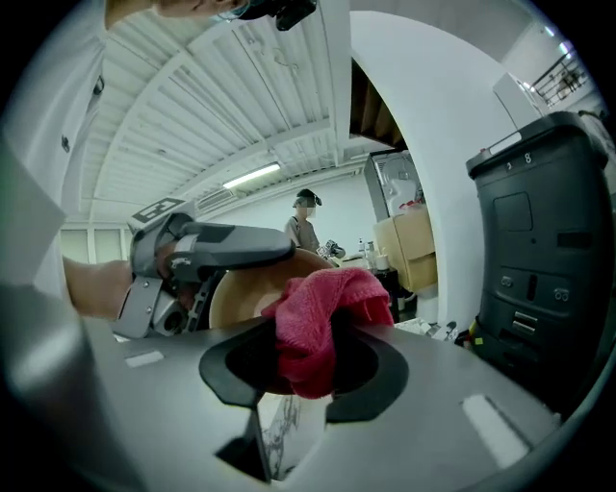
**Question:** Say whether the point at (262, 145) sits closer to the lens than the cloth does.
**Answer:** no

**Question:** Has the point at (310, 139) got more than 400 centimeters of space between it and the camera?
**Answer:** no

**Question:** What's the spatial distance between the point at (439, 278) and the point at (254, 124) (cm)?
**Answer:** 262.4 centimeters

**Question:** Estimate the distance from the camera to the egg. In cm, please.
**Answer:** no egg in view

